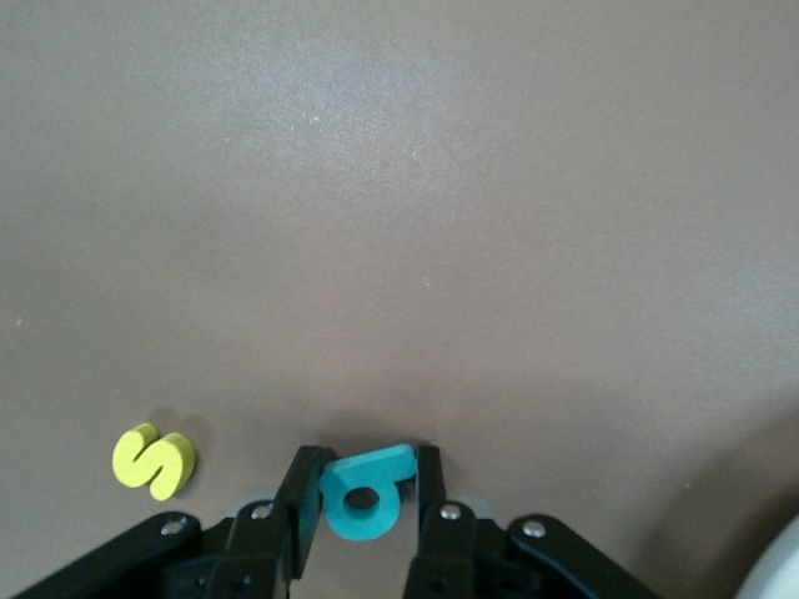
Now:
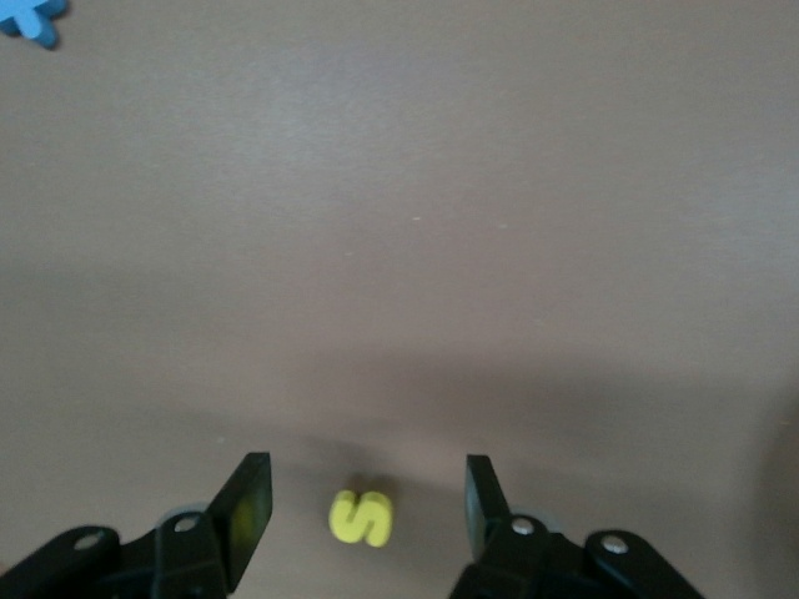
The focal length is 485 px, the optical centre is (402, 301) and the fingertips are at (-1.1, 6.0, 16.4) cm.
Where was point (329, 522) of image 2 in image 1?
[112, 457]
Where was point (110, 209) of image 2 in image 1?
out of view
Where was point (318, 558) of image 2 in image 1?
[91, 498]
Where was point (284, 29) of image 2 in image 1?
out of view
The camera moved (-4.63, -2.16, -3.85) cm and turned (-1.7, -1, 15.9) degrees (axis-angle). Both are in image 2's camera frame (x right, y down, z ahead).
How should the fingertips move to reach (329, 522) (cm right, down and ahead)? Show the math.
Same point in image 1: (112, 457)
Lens distortion: small
Corrected for the turn = (112, 457) rotated by (1.7, 1, -15.9) degrees = (177, 511)
Parallax in x = 177 − 329 = -152 px
Pixels from centre = 177 − 402 = -225 px
Depth = (focal length × move right − pixels from centre × move ahead) ÷ parallax = (485 × (-4.63) − (-225) × (-3.85)) ÷ (-152) = (-2245.55 − 866.25) ÷ (-152) = -3111.8 ÷ (-152) = 20.5 cm
Right of the camera = (x − centre x) × depth ÷ focal length = (329 − 402) × 20.5 ÷ 485 = -3.1 cm
Down from the camera = (y − centre y) × depth ÷ focal length = (522 − 301) × 20.5 ÷ 485 = 9.3 cm
From the fingertips = (right, down, depth) − fingertips = (-3.1, 9.3, 20.5) − (-1.1, 6.0, 16.4) = (-2.0, 3.3, 4.1) cm
Would the fingertips close on that exact spot? no
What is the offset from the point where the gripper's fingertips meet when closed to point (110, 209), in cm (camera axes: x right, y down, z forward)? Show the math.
Same point in image 1: out of view, so can't triangulate
Estimated depth ≈ 20.1 cm
Right of the camera ≈ -12.3 cm
Down from the camera ≈ -3.9 cm
From the fingertips = (right, down, depth) − fingertips = (-12.3, -3.9, 20.1) − (-1.1, 6.0, 16.4) = (-11.2, -9.9, 3.7) cm
Would the fingertips close on that exact spot? no
